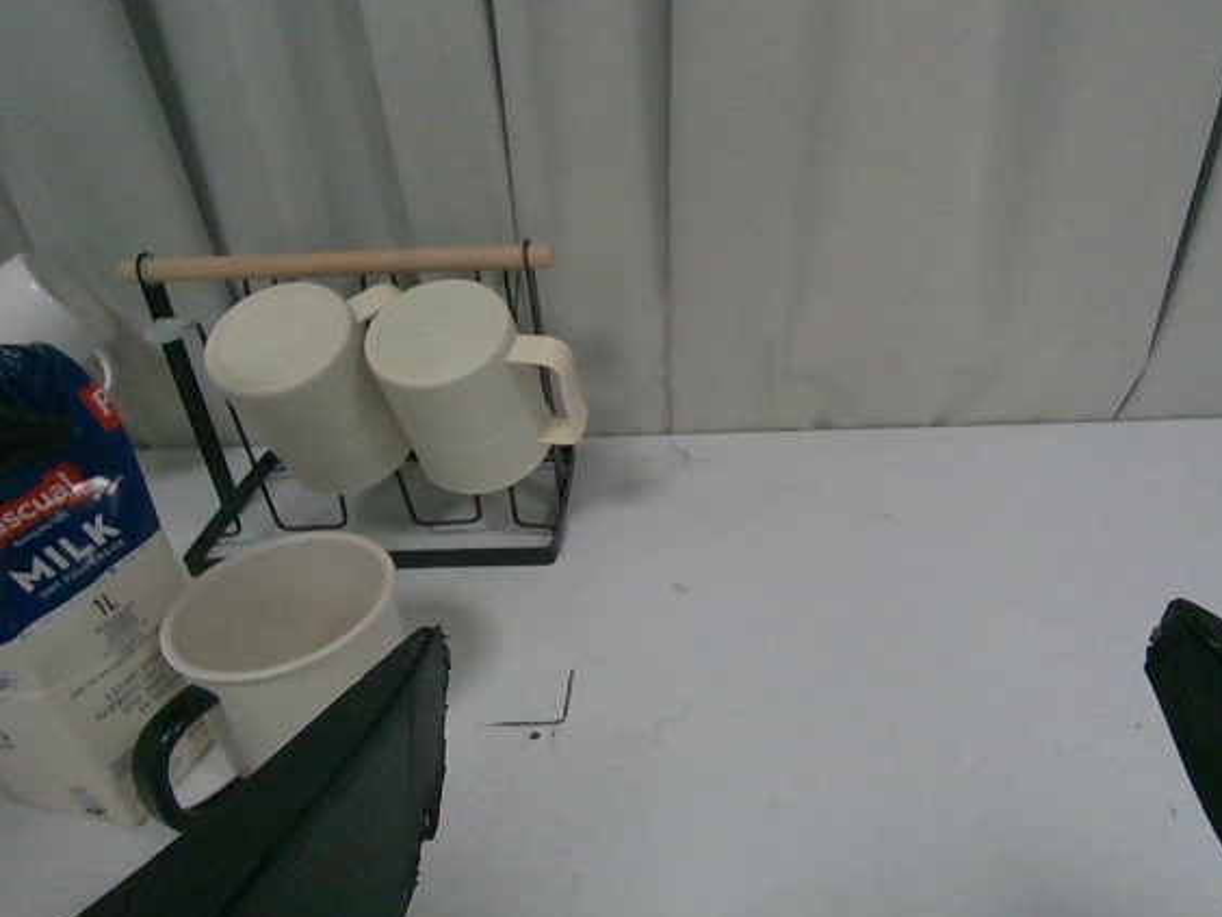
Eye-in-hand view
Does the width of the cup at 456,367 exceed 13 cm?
No.
